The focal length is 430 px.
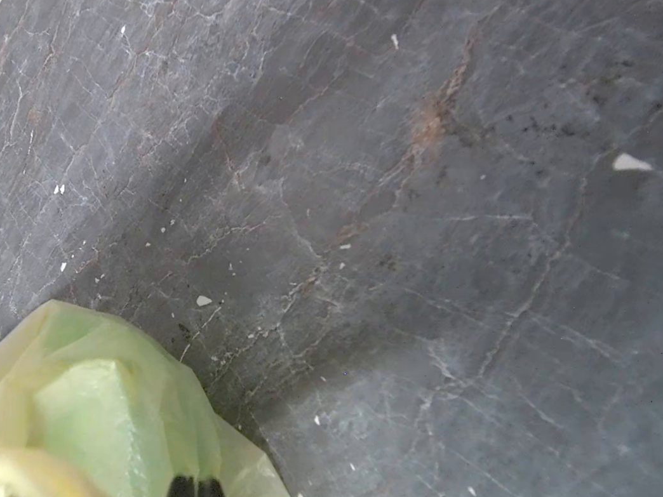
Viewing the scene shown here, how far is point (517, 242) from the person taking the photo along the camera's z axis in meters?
0.17

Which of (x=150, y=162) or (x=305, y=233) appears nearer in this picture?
(x=305, y=233)

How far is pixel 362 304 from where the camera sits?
0.18 m

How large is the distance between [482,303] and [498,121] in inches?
2.34

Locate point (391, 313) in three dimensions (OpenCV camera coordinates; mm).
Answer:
(20, 23, 177)

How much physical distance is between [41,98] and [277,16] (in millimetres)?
203

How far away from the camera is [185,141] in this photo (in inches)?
8.77

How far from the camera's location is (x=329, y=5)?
201mm

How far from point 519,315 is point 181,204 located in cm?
15.5

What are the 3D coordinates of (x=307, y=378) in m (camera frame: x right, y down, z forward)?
(-0.012, 0.052, 0.185)

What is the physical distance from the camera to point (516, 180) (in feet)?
0.55

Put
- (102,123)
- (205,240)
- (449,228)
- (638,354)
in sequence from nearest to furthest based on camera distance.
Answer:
(638,354) → (449,228) → (205,240) → (102,123)

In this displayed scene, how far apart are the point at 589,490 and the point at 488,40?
139 mm

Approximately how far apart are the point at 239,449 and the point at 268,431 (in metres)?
0.01

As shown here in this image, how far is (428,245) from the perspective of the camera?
17.6 centimetres

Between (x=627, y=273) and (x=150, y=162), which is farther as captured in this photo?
(x=150, y=162)

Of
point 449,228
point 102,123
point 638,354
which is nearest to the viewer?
point 638,354

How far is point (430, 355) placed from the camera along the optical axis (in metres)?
0.17

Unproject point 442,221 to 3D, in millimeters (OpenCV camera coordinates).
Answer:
(37, -9, 175)

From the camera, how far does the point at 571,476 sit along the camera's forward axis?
0.509ft

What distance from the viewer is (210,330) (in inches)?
8.06

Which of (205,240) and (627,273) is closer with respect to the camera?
(627,273)

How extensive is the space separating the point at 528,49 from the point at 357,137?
0.195 feet
